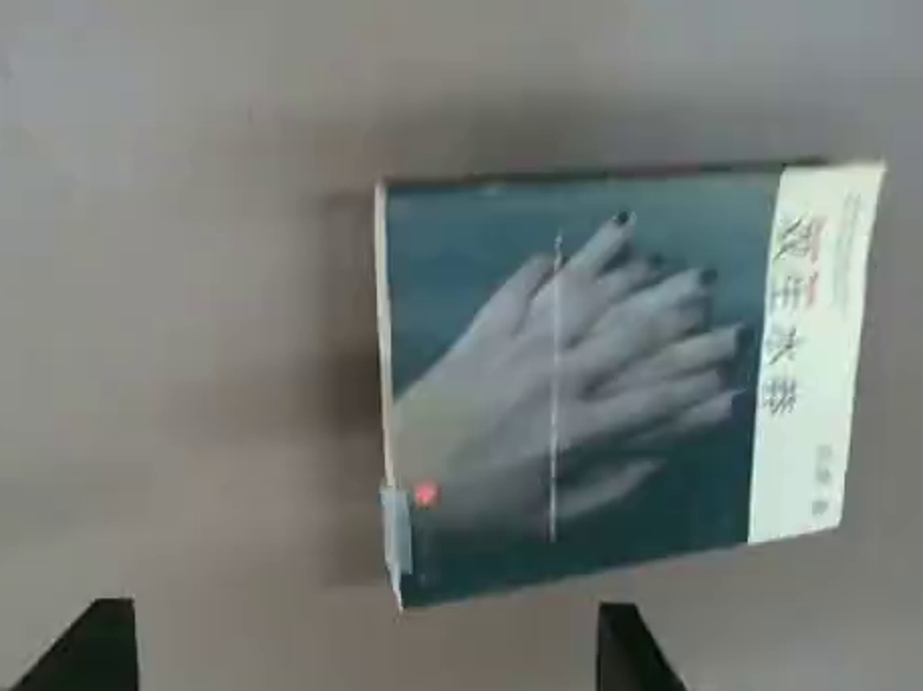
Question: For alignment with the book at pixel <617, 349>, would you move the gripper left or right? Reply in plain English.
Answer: In this image, the book at pixel <617, 349> sits on the gripper's right.

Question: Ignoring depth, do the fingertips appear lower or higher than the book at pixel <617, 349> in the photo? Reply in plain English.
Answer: In the photo, the fingertips appear lower than the book at pixel <617, 349>.

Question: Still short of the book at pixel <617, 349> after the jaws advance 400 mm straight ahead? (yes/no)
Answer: no

